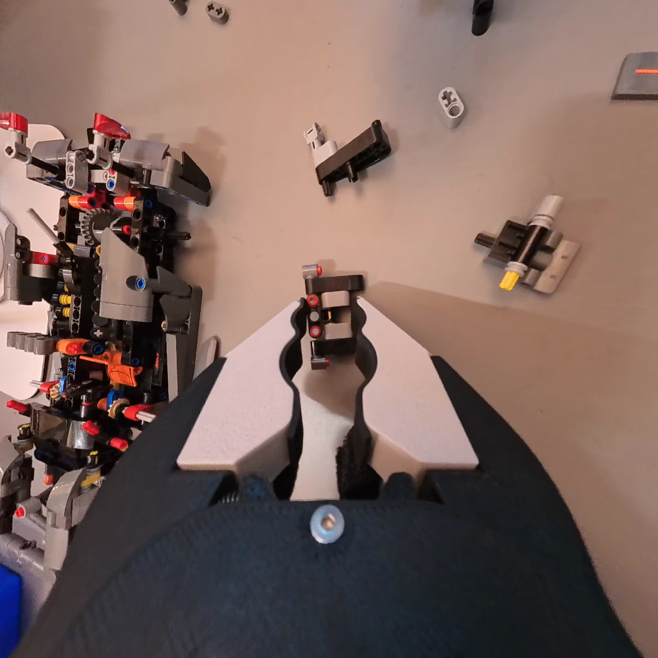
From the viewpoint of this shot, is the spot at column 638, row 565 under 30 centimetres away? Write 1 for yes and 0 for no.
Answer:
1
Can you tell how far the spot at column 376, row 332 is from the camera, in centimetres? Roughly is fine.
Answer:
11 centimetres
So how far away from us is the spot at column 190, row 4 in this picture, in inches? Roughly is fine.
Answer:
7 inches
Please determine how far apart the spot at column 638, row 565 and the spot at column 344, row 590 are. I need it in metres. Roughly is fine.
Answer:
0.16 metres
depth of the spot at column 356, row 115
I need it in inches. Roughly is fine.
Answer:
6 inches
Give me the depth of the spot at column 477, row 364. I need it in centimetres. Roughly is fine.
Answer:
14 centimetres
